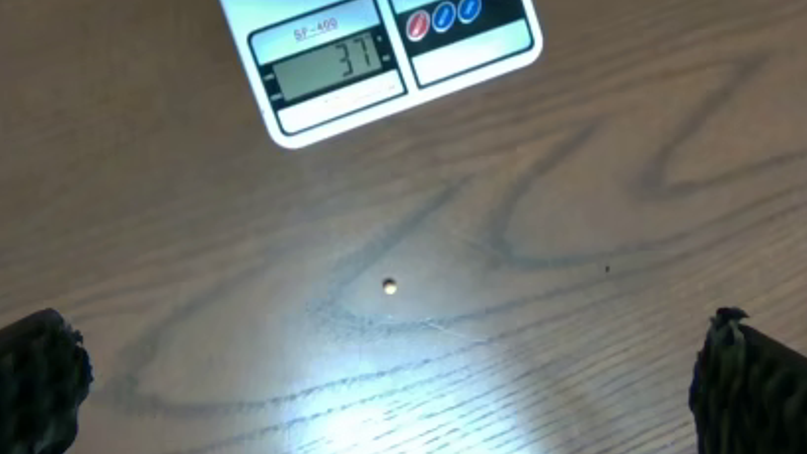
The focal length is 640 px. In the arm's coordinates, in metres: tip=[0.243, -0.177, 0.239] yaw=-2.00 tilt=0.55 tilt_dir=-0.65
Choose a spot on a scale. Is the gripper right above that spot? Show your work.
Scale: pixel (379, 22)
Where the gripper would land: (332, 231)
Offset right in the image ≈ 0.021 m
Offset up in the image ≈ 0.108 m
Image right, in the arm's axes = (cos(yaw), sin(yaw)) = (cos(-2.00), sin(-2.00)) = (-0.416, -0.909)
Image up, in the arm's axes = (-sin(yaw), cos(yaw)) = (0.909, -0.416)
Move = offset right * image right + offset up * image up = 0.021 * (-0.416, -0.909) + 0.108 * (0.909, -0.416) = (0.089, -0.064) m
Target = tip + move = (0.243, -0.177) + (0.089, -0.064) = (0.332, -0.241) m
Distance to move = sqrt(0.089^2 + (-0.064)^2) = 0.110 m
Lined up (within 0.02 m)? 0.110 >= 0.02, so no
